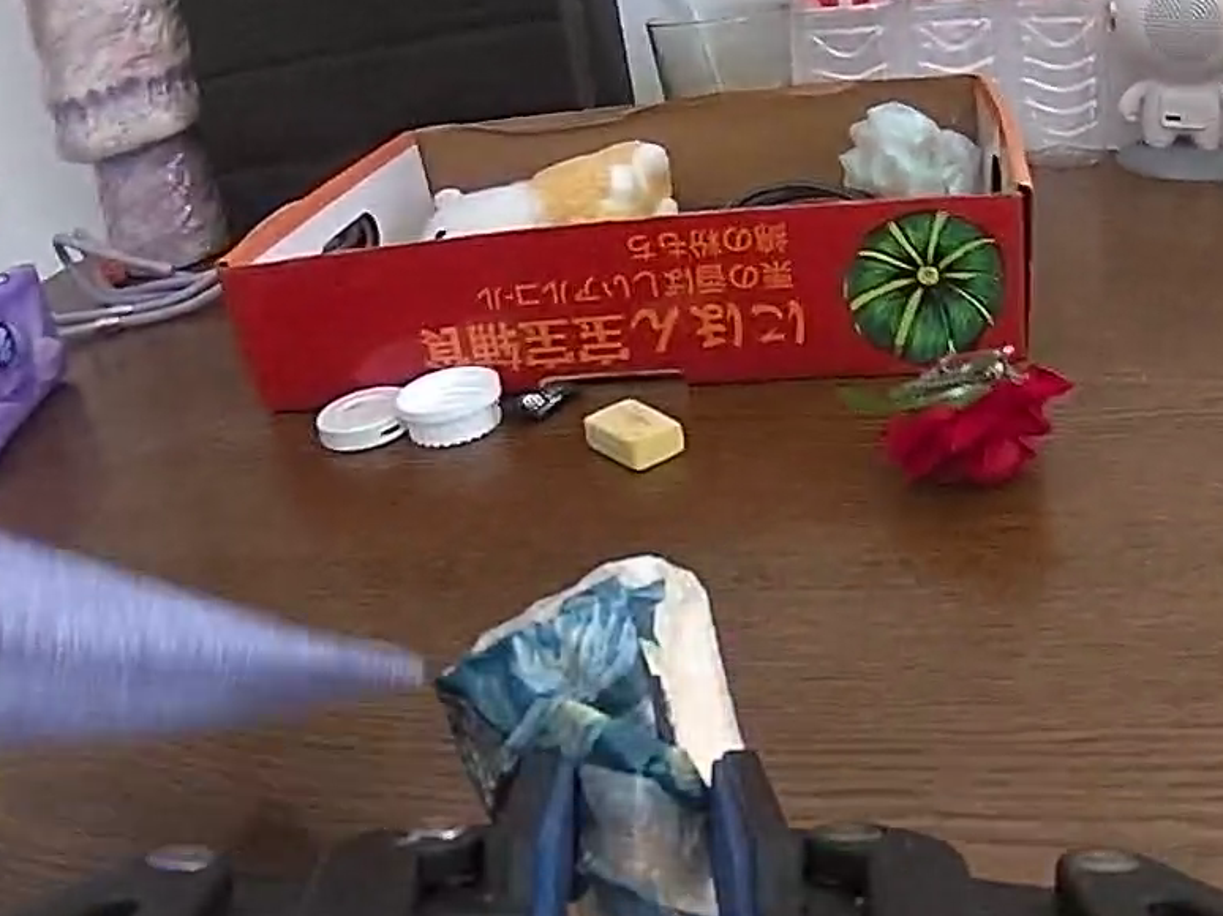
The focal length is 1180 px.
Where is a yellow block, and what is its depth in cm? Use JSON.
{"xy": [634, 433], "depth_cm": 39.9}
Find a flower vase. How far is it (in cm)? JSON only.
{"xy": [117, 75], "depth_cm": 67.2}
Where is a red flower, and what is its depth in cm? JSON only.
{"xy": [970, 430], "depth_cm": 33.5}
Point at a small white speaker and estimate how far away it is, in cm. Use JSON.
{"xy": [1184, 59], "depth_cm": 57.6}
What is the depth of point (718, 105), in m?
0.600
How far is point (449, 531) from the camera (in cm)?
38.3
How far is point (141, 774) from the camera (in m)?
0.296
